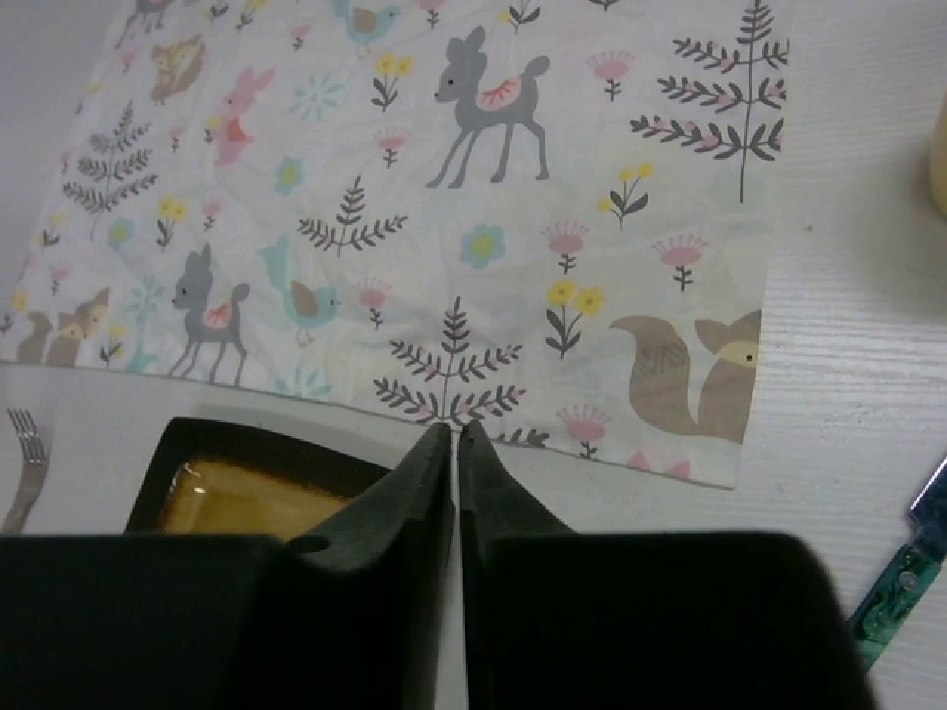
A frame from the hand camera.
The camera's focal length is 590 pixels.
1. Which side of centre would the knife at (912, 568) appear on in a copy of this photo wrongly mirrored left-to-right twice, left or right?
right
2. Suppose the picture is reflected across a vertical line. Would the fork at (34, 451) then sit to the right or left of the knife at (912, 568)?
right
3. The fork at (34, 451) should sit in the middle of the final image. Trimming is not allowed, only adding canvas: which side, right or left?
left
